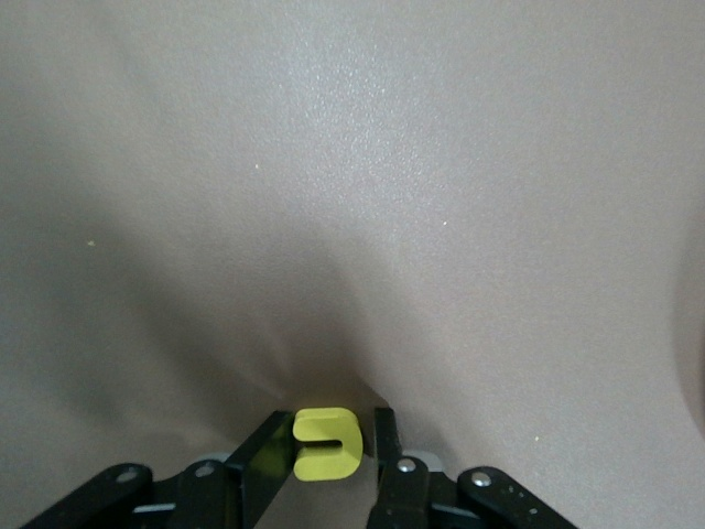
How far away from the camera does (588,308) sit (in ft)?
0.52

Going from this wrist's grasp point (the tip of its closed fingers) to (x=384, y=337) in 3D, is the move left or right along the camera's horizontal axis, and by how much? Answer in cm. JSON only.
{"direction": "right", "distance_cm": 2.1}

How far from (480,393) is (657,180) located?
102 millimetres

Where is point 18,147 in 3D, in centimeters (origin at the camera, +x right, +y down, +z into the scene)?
(-11.0, -4.0, 13.7)

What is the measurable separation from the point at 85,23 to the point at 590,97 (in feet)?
0.56

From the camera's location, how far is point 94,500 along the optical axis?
100mm

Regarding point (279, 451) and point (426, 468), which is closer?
point (426, 468)

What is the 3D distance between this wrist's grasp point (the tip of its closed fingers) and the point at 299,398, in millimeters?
22

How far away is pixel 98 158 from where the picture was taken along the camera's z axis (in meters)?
0.14

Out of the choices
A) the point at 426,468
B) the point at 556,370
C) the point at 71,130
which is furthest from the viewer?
the point at 556,370

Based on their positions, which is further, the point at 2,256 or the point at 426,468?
the point at 2,256

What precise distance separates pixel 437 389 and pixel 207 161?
0.375ft

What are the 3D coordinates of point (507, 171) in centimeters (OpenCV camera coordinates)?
(5.4, -3.5, 15.1)

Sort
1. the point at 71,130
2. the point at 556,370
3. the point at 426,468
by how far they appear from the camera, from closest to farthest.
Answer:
the point at 426,468 < the point at 71,130 < the point at 556,370

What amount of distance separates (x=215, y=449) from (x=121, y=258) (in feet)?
0.25

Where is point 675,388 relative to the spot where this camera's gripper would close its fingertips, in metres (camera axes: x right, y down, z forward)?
(0.135, -0.016, 0.000)

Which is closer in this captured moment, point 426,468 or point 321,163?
point 426,468

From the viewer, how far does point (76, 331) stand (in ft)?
0.47

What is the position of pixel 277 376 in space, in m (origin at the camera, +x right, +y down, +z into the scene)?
(-0.028, 0.038, 0.152)

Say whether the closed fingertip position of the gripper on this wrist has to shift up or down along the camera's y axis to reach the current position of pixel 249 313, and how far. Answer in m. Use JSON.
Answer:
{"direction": "up", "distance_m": 0.047}

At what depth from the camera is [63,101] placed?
0.14 metres

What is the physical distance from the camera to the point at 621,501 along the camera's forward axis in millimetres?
168

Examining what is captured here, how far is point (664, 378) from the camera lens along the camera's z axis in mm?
164

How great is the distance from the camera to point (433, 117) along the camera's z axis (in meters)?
0.15

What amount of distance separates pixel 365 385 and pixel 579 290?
0.285 feet

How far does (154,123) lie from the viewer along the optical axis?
0.14 m

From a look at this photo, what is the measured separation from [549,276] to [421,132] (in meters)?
0.07
